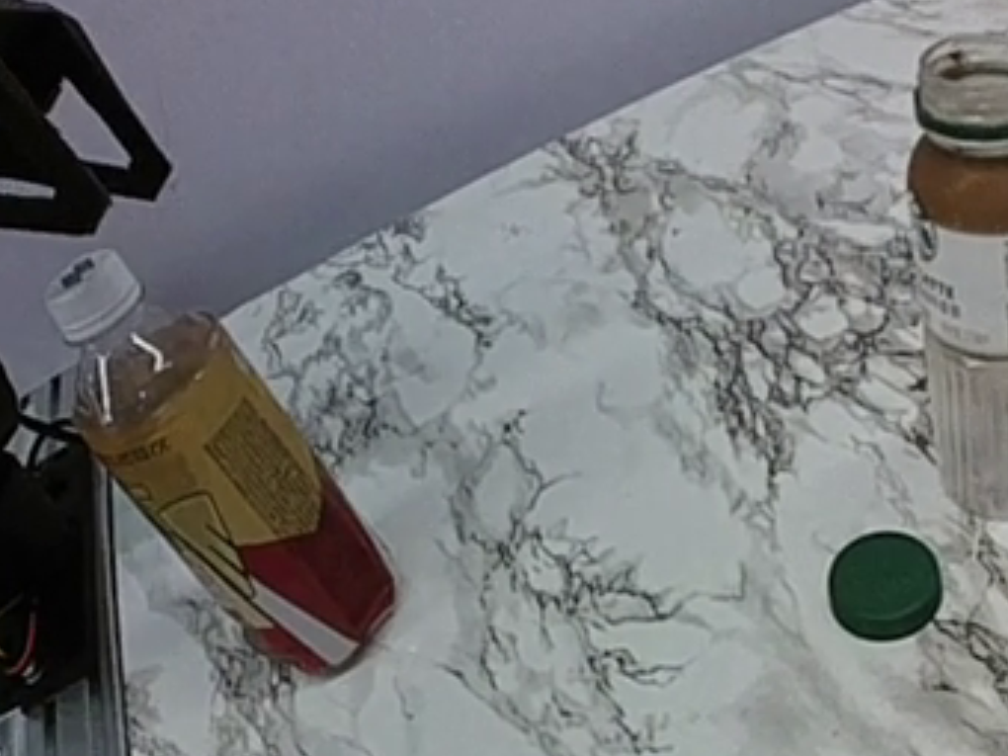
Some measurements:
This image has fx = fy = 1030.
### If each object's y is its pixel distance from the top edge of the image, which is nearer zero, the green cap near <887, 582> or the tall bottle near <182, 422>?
the tall bottle

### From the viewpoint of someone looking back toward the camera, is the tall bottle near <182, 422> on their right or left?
right

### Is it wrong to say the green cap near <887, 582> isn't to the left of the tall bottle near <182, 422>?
no

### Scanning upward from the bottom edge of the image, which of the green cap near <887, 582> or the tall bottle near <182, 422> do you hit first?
the green cap

